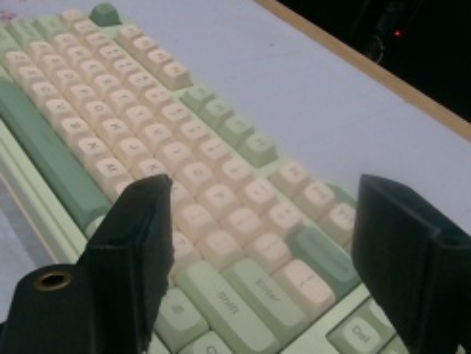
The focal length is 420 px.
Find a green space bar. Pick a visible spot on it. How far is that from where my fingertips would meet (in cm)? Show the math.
Where the fingertips would meet: pixel (263, 226), depth ≈ 11.2 cm
Green space bar: pixel (81, 196), depth ≈ 19.3 cm
Forward = object depth − fingertip depth = 19.3 − 11.2 = 8.1 cm
Right of the fingertips ≈ -7.8 cm
Down from the fingertips ≈ -0.8 cm
Straight-line distance = √(forward² + right² + down²) = √(8.1² + (-7.8)² + (-0.8)²) = 11.3 cm
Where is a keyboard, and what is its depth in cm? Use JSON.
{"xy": [92, 113], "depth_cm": 23.7}
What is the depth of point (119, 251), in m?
0.071
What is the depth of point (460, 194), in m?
0.335
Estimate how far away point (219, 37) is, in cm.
43.6
